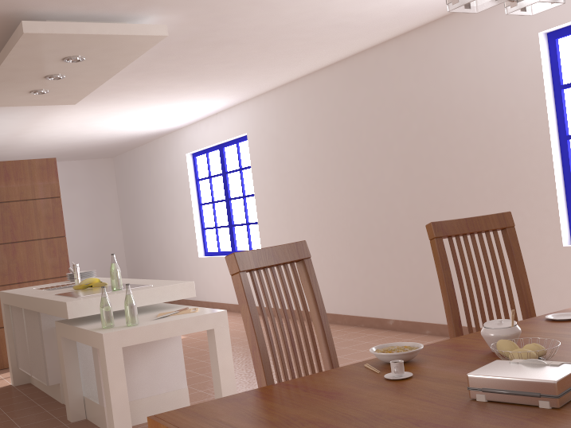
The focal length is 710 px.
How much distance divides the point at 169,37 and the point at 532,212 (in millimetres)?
2825

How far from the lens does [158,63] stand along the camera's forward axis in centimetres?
573

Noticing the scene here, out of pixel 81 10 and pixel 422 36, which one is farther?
pixel 422 36

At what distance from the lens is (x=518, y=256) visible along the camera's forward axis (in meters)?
2.51

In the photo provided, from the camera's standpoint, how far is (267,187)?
793 centimetres

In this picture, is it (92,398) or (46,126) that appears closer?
(92,398)

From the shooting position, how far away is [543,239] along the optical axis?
16.3 ft

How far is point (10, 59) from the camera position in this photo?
4.47m

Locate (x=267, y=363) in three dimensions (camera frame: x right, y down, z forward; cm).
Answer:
(-5, 40, 188)

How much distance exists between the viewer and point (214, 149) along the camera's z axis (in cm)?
914

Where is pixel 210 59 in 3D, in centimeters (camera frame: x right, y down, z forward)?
(-62, -128, 584)

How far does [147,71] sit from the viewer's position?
5958 mm

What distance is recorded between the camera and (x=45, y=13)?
411 centimetres

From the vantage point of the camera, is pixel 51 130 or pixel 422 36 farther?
pixel 51 130

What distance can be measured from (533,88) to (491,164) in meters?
0.63

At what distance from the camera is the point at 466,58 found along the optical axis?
17.7 feet

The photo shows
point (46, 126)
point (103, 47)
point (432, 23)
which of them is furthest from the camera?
point (46, 126)

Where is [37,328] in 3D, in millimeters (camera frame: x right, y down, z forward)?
(-1775, 816, 4928)

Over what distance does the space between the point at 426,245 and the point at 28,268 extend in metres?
3.79

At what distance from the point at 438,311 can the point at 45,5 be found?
380 cm

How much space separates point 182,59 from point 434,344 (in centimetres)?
425

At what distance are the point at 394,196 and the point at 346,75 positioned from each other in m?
1.26

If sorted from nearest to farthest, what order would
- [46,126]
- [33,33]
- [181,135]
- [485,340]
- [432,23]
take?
1. [485,340]
2. [33,33]
3. [432,23]
4. [46,126]
5. [181,135]
